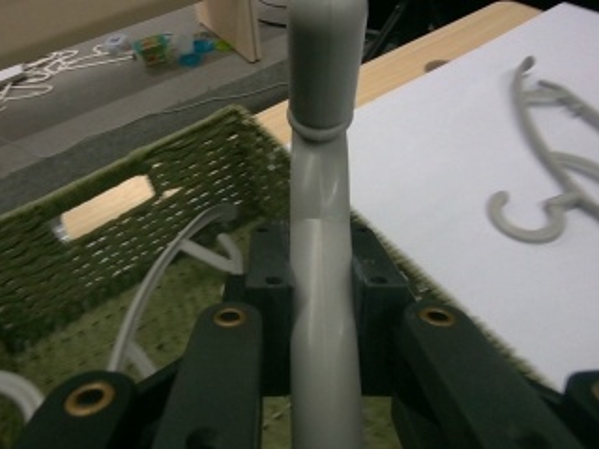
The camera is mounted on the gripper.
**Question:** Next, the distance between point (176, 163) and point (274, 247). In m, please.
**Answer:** around 0.245 m

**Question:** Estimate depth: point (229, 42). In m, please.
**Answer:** around 1.767 m

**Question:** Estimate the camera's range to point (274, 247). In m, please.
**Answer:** around 0.101 m

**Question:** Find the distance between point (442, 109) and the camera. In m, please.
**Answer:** around 0.501 m

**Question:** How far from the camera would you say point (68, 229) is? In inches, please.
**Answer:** around 15.8 in

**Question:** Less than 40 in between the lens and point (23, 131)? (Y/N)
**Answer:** N

